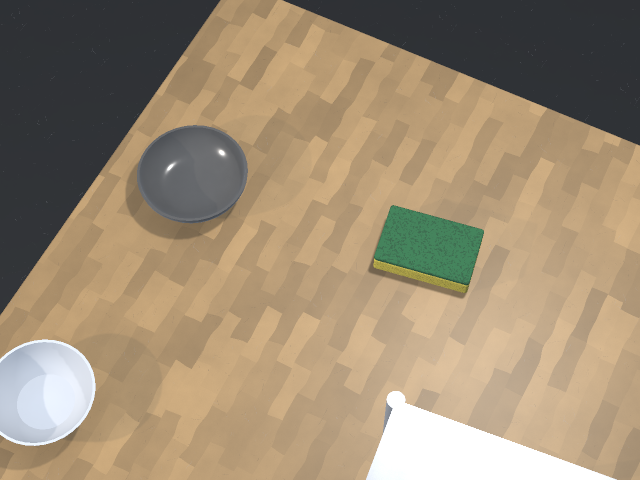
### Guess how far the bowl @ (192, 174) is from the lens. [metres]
I'd estimate 1.40 metres.

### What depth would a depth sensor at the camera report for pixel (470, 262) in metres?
I'd say 1.31 metres.

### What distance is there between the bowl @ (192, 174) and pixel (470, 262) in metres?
0.35 metres

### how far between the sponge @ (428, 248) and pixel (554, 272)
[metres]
Roughly 0.15 metres.

